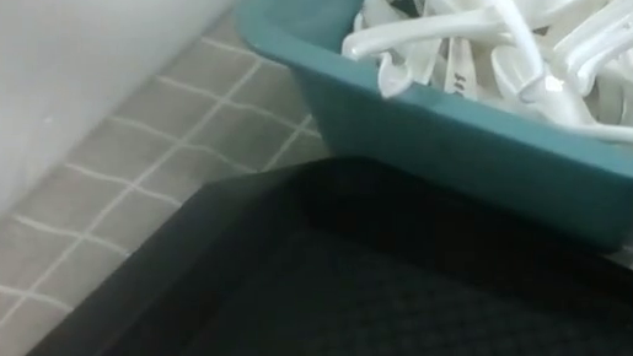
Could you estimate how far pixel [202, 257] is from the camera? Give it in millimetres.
~518 millimetres

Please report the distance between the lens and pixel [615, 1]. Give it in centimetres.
~54.8 centimetres

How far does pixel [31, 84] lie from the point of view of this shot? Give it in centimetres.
~55.3 centimetres

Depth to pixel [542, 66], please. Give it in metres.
~0.515 metres

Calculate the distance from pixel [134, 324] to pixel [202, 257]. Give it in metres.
~0.045 metres

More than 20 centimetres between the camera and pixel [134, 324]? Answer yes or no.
yes

